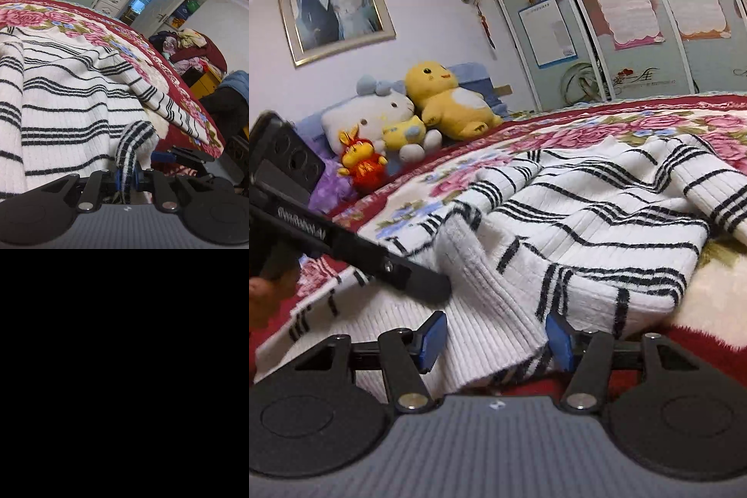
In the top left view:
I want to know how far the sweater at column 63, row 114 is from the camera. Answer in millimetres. 191 mm
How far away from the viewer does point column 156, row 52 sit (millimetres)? 952 mm
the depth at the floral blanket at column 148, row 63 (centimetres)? 65.0 cm
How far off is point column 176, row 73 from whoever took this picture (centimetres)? 87.4 cm
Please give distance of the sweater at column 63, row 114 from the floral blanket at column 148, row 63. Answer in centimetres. 57.9 cm
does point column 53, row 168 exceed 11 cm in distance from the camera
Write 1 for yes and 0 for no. 1
